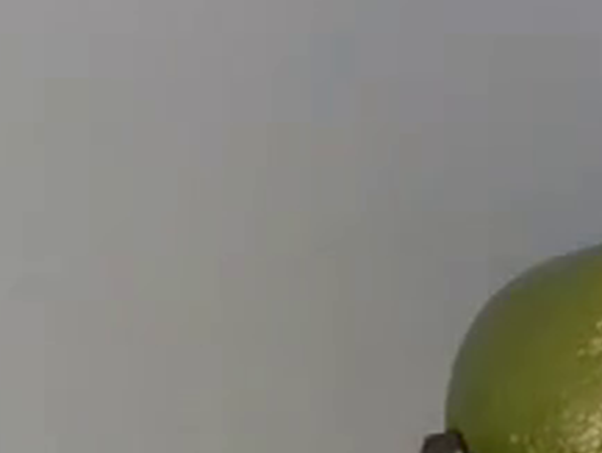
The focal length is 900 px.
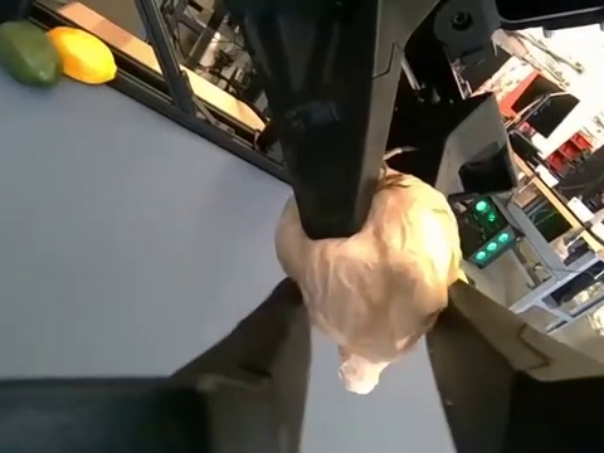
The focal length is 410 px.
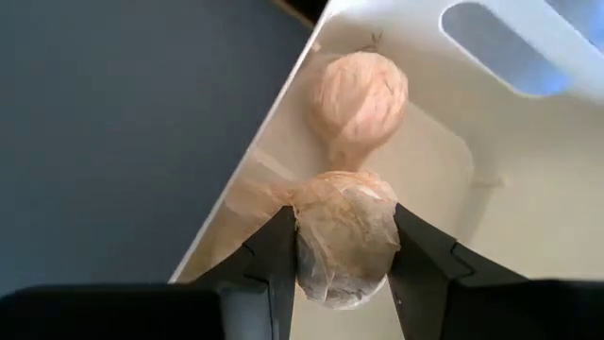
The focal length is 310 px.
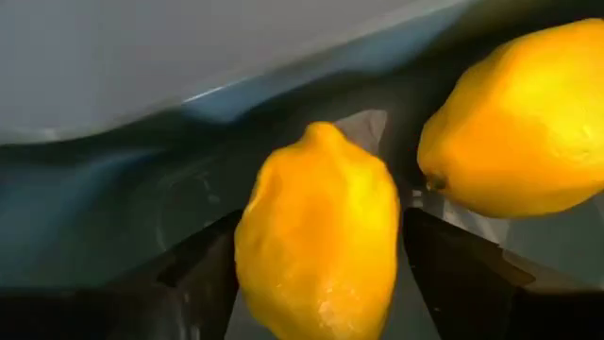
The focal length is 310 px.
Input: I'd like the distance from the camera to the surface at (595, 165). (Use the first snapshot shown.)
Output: Roughly 142 millimeters.
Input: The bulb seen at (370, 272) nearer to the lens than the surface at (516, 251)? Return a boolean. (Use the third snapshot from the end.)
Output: True
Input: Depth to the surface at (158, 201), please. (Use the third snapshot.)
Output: Roughly 144 millimeters.
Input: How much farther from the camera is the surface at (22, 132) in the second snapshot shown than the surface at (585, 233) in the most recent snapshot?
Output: 275 millimeters.
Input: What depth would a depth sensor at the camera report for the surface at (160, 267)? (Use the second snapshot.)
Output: Roughly 382 millimeters.
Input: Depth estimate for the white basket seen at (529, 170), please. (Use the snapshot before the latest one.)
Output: Roughly 150 millimeters.
